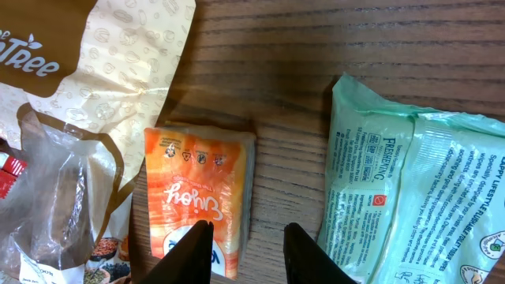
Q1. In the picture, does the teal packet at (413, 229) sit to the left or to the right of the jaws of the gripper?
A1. right

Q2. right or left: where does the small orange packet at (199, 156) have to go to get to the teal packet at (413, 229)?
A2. right

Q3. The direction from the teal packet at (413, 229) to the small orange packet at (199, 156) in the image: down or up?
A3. up

